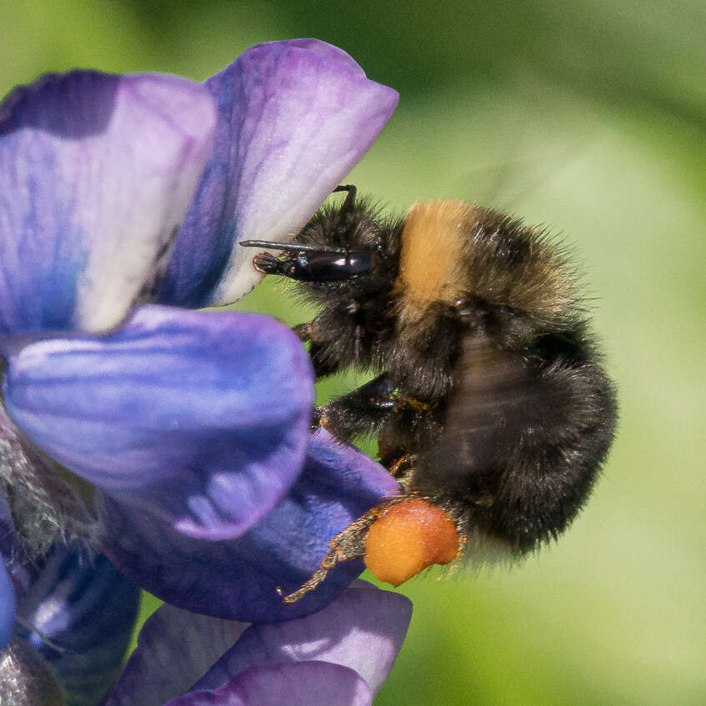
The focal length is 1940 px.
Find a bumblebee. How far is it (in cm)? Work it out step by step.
Location: (451, 378)
Opposite edges: (347, 185), (518, 555)
Size in pixels = sqrt((518 - 347)**2 + (555 - 185)**2) = 408 px
Physical size ~ 1.3 cm
Distance from the camera = focal length * physical size / size in pixels = 1940 * 1.3 / 408 = 6.2 cm
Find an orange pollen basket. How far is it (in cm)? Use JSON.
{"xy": [409, 540], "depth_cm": 6.3}
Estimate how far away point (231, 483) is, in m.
0.05
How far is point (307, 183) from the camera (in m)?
0.06
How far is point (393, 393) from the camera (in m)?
0.06
